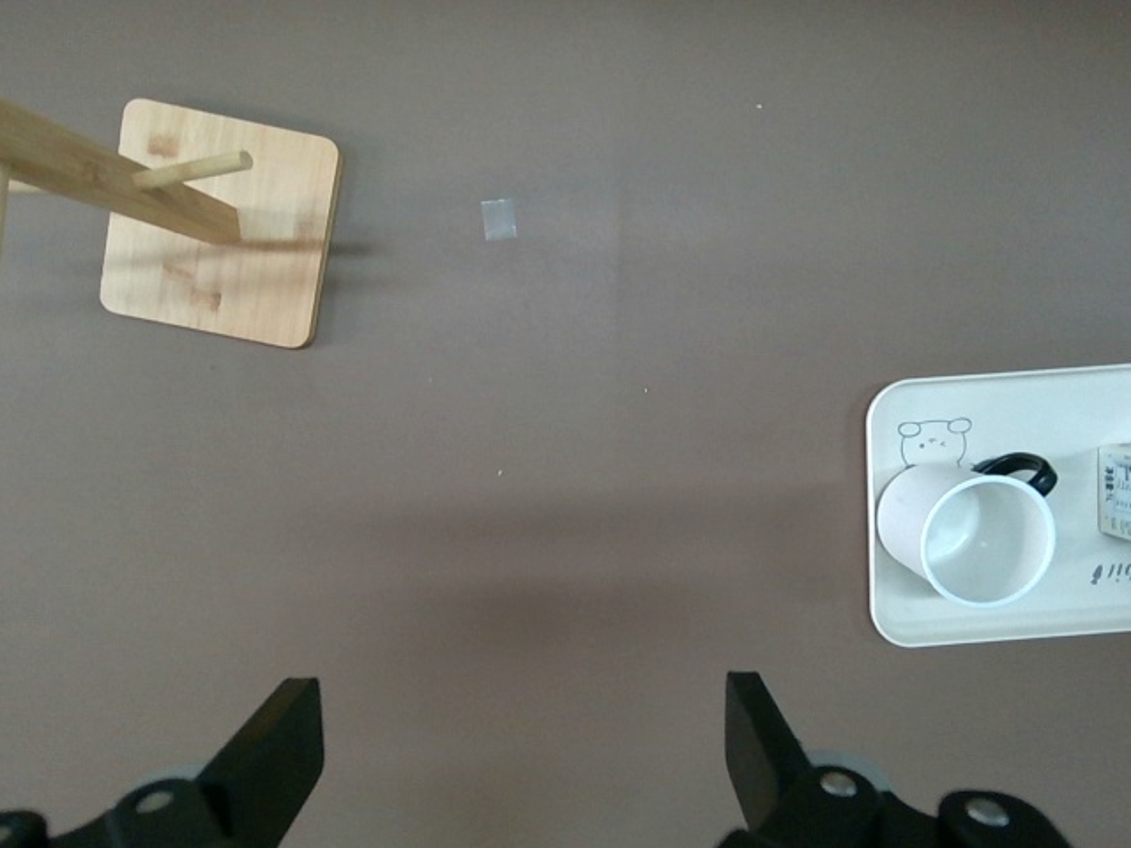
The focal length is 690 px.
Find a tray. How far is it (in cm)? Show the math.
Position in the image: (1062, 414)
Edge pixels: (997, 376), (1003, 641)
Size in the image = sqrt((1003 - 997)^2 + (641 - 376)^2) = 265 px
Actual size: about 22.0 cm
Distance = focal length * actual size / size in the image = 690 * 22.0 / 265 = 57.3 cm
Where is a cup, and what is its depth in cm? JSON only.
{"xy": [972, 530], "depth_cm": 54.7}
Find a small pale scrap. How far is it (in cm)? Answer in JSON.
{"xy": [500, 228], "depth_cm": 52.2}
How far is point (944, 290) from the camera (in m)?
0.532
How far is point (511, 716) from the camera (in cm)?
56.4
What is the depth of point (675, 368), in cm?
53.6
